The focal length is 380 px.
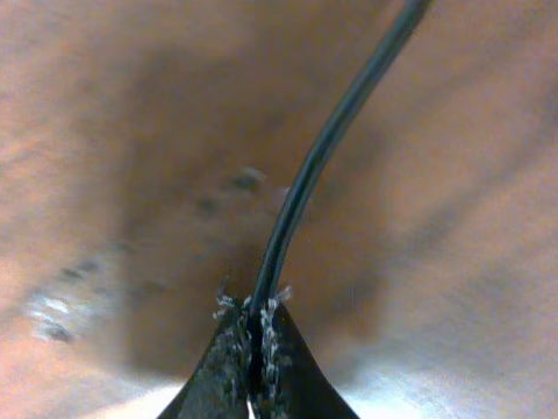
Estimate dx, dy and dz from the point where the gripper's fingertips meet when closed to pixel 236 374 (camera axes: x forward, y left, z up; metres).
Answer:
(-0.027, 0.000, 0.005)

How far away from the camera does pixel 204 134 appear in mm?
95

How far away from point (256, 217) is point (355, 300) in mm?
33

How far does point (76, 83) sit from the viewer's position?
0.094 meters

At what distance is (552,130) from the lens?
3.78 inches

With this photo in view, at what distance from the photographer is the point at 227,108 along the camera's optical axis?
95mm

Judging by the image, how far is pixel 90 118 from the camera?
0.095 m

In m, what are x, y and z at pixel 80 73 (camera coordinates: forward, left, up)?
(0.094, 0.052, 0.035)

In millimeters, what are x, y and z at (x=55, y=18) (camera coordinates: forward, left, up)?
(93, 58, 50)

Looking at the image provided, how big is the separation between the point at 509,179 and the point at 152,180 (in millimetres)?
90

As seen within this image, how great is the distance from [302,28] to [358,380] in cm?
9.1

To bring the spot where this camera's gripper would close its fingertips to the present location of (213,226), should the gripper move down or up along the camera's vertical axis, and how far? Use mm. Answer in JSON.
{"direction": "up", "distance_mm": 30}

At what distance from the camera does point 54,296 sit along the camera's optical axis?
0.099m

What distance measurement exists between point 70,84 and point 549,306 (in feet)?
0.444

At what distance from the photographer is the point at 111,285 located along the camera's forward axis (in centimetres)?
9.9

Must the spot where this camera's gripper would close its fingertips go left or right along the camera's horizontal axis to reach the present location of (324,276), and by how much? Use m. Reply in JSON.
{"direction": "right", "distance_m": 0.019}

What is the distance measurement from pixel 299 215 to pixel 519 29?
0.226 ft

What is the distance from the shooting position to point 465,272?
99 mm

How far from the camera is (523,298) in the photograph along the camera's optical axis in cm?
10.0

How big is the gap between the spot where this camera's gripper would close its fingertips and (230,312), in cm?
1.0

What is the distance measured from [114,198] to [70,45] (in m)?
0.041

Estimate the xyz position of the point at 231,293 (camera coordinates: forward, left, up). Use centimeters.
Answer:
(9.9, 1.3, -2.2)
